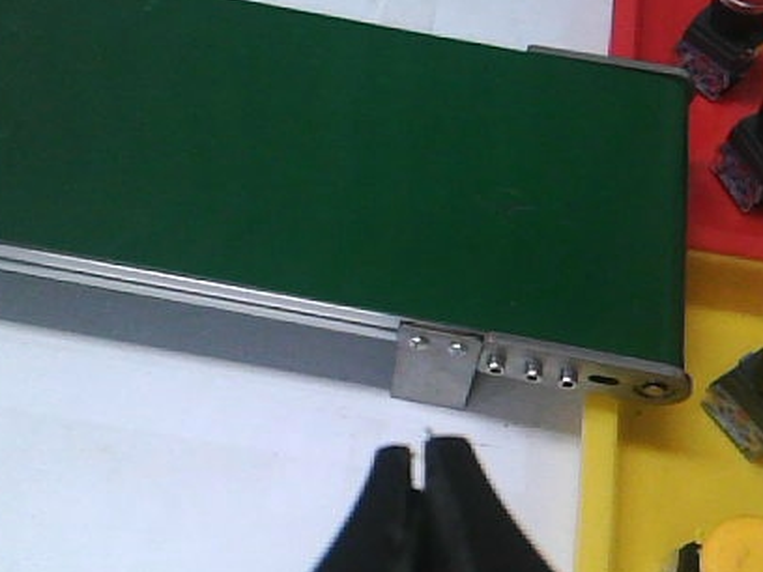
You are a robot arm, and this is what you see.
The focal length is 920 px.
Input: Give the horizontal offset in the image from the fingertips to the yellow button at [754, 569]. A rough figure will do.
Output: right: 0.11 m
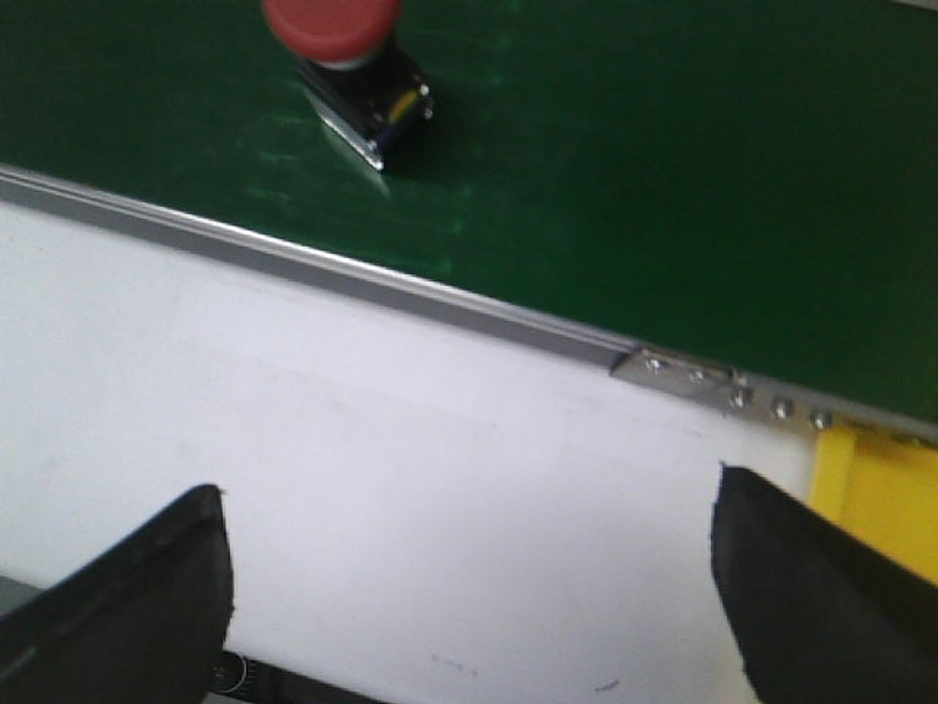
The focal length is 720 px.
Input: Give the horizontal offset in the image from the fingertips to the red-capped button. A rough figure will do.
Output: left: 0.04 m
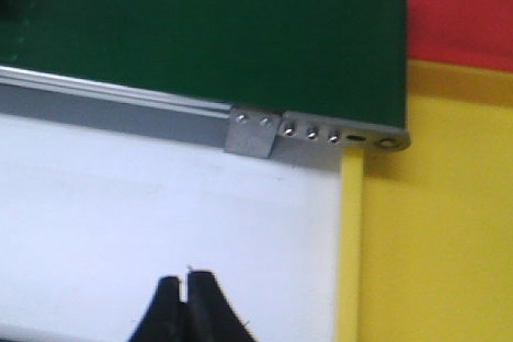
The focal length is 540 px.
Input: Give the horizontal offset in the image from the fingertips to the yellow tray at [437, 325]. A rough figure will do.
Output: right: 0.16 m
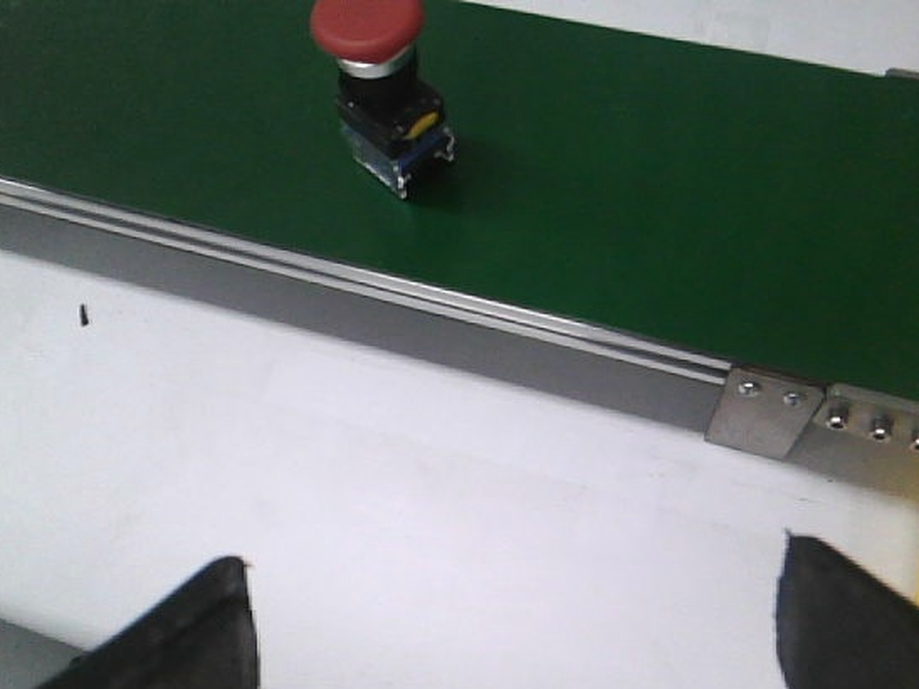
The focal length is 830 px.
Input: Give the horizontal offset in the image from the fingertips to the red button at [368, 32]. A rough figure will do.
Output: left: 0.05 m
